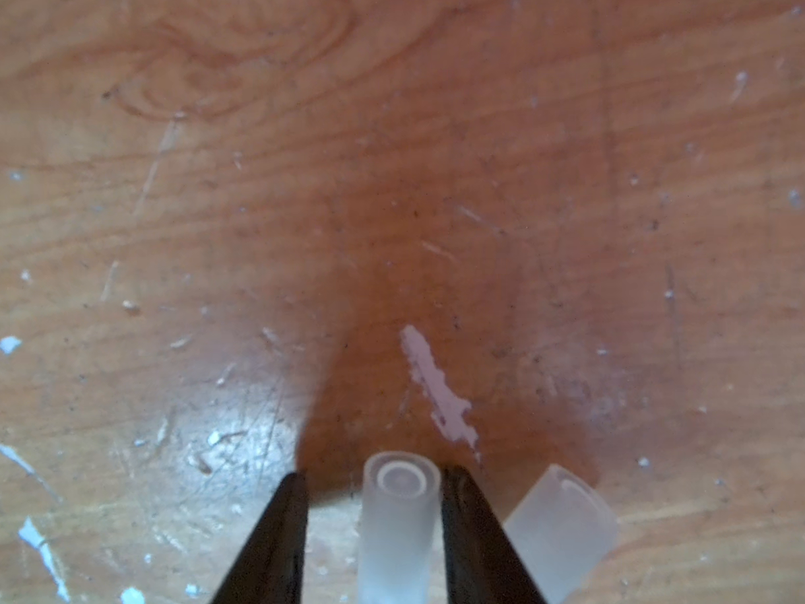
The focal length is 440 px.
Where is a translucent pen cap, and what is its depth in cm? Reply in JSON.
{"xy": [400, 476], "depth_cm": 9.0}
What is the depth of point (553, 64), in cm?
7.7
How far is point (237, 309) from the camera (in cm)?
9.0
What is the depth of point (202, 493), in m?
0.101
